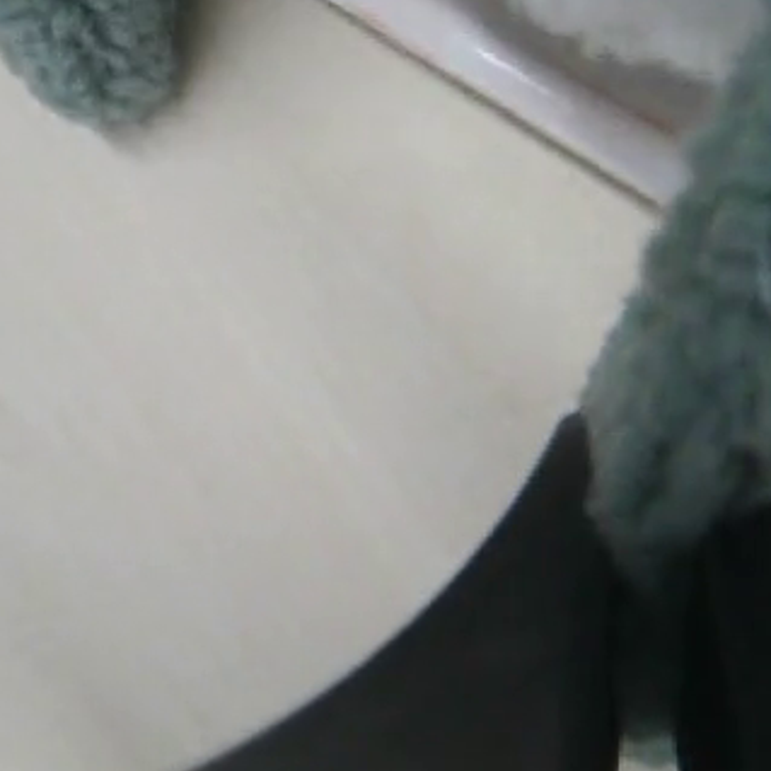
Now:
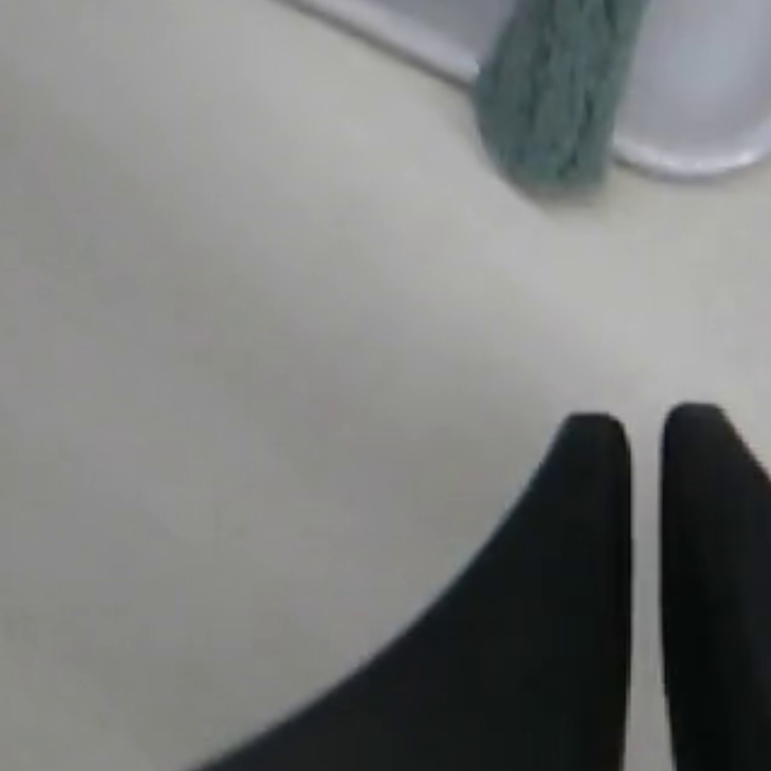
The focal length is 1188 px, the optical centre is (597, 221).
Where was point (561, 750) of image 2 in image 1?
on the gripper
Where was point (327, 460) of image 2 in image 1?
out of view
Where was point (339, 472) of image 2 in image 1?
out of view
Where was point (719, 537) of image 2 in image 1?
on the gripper
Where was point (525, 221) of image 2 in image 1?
out of view
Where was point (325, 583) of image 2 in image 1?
out of view
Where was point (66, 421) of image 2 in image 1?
out of view
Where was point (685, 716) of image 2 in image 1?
on the gripper
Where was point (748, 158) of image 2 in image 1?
out of view
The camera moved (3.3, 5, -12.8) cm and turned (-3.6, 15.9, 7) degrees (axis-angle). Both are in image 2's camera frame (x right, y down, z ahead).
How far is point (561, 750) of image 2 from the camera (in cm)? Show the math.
Same point in image 1: it moves with the camera, so can't triangulate
Estimated depth ≈ 6.0 cm
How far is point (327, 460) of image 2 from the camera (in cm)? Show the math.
Same point in image 1: out of view, so can't triangulate
Estimated depth ≈ 27.7 cm
